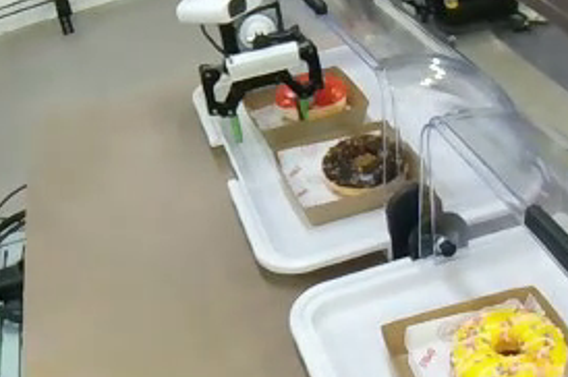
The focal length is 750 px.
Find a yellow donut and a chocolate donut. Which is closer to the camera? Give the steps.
Yellow donut: pixel (513, 355), depth ~ 56.8 cm
Chocolate donut: pixel (359, 162), depth ~ 80.9 cm
Compare the depths: 56.8 < 80.9
Answer: yellow donut
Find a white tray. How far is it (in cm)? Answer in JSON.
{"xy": [336, 320], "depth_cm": 65.6}
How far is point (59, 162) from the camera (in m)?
1.002
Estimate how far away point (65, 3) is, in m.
3.912
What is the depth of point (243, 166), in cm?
88.1
